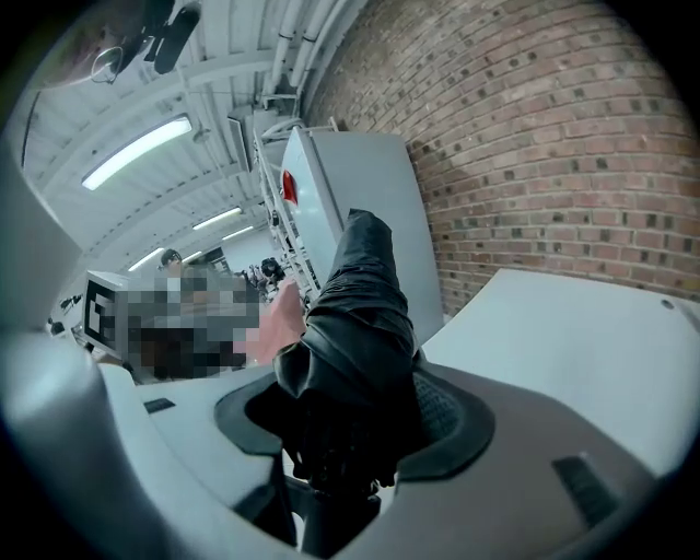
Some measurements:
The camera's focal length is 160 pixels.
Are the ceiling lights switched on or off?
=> Switched on
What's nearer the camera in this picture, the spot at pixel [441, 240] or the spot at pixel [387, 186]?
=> When the spot at pixel [441, 240] and the spot at pixel [387, 186] are compared by distance to the camera, the closer is the spot at pixel [387, 186].
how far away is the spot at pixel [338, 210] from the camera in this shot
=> As far as I can tell, the spot at pixel [338, 210] is 0.582 meters from the camera.
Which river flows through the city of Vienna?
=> The Danube flows through Vienna.
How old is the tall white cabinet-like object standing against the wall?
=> Its age cannot be determined from the photo.
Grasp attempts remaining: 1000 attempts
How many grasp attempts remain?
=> There are 1000 grasp attempts remaining.
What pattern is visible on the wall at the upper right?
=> Rows of bricks
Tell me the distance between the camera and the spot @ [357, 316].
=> From the viewpoint of this photo, the spot @ [357, 316] is 0.097 meters away.
